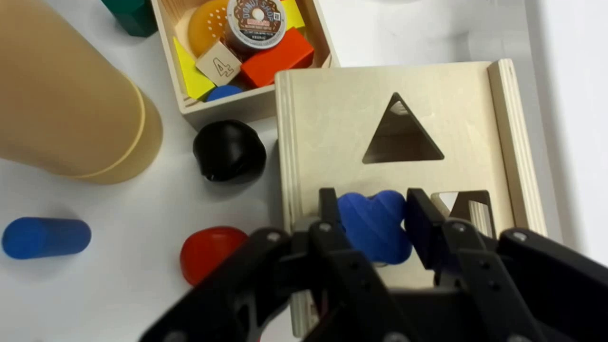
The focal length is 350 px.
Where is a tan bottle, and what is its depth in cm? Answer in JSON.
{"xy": [71, 104], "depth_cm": 19.4}
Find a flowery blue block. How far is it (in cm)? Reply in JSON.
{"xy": [375, 230], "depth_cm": 16.2}
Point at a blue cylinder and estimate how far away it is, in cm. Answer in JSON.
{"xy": [46, 238], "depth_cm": 24.8}
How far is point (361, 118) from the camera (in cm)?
19.5
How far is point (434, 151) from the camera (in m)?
0.196
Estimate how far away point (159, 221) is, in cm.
31.4
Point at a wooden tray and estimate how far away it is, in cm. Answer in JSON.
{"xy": [246, 107], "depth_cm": 29.6}
